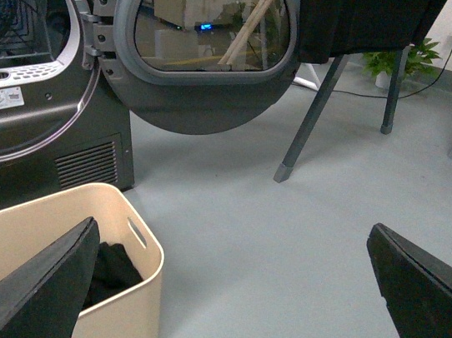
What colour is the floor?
The floor is light grey.

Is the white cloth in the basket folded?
The cloth is black, not white.

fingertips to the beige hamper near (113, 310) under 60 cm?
yes

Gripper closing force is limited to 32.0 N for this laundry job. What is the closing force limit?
32.0 N

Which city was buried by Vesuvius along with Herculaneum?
Pompeii

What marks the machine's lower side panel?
It has a vent made of narrow horizontal slats.

